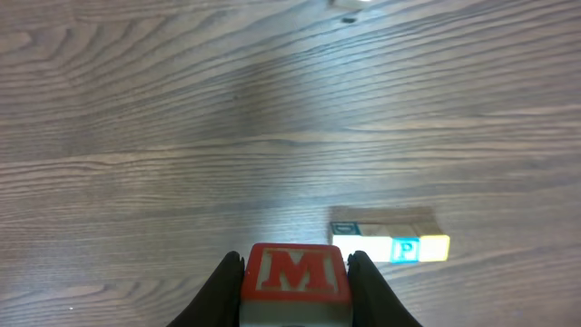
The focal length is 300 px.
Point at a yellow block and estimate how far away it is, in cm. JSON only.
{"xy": [434, 243], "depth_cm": 30.7}
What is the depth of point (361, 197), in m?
0.32
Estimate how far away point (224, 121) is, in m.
0.30
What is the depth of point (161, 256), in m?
0.35
